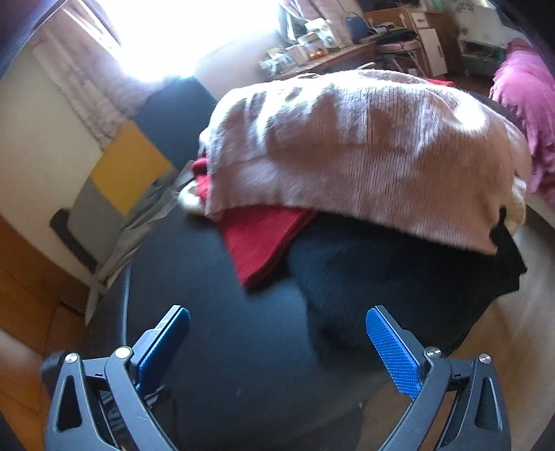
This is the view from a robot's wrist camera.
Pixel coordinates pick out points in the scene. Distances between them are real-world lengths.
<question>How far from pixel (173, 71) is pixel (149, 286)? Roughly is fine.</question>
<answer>1.14 m</answer>
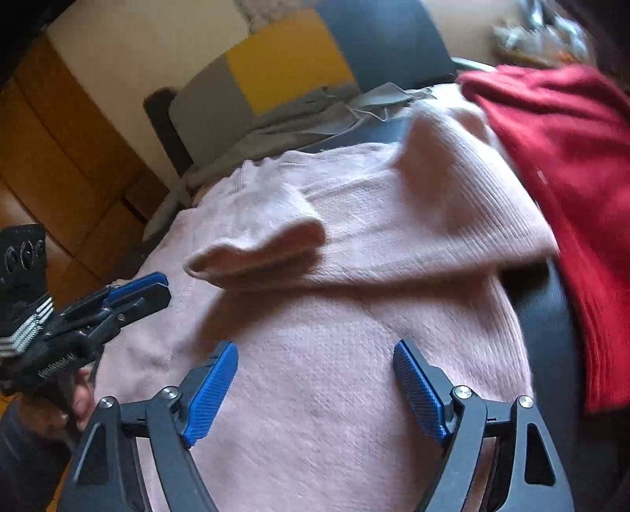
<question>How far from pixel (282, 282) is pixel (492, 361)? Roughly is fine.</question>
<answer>0.15 m</answer>
